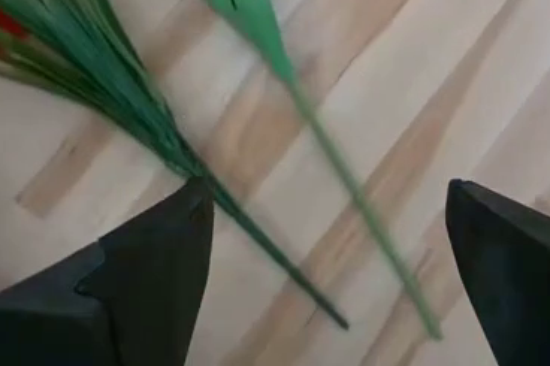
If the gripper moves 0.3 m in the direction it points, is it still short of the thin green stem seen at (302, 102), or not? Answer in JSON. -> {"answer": false}
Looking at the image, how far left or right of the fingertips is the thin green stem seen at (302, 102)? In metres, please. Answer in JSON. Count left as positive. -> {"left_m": 0.003}
